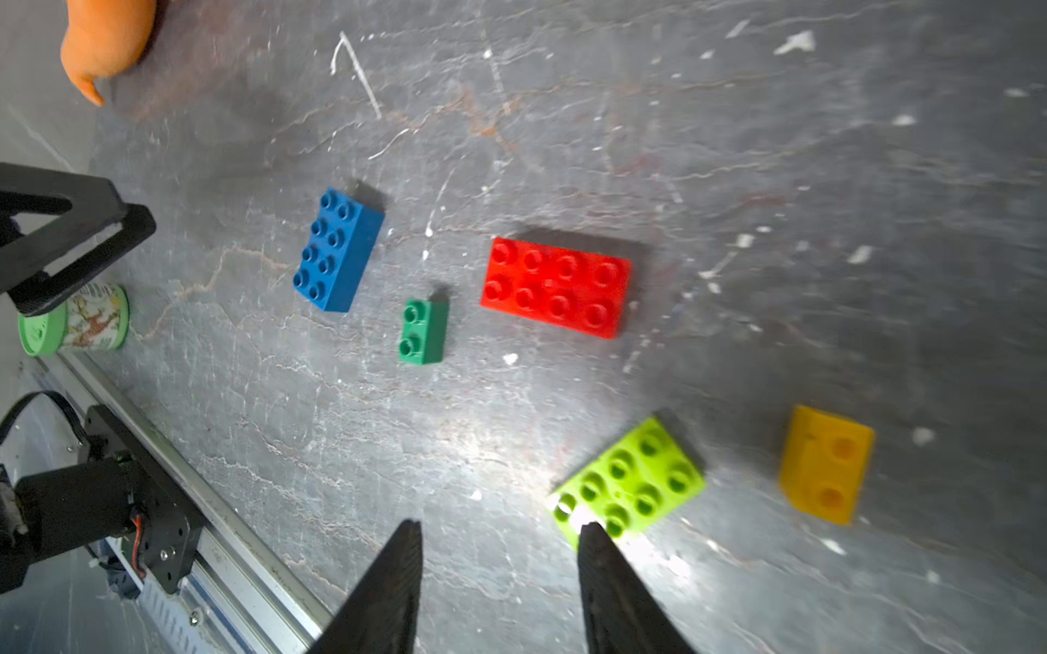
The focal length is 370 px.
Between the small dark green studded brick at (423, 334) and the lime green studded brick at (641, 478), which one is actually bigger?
the lime green studded brick
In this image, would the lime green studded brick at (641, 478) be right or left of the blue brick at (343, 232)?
right
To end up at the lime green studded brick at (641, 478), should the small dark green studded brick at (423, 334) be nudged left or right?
right
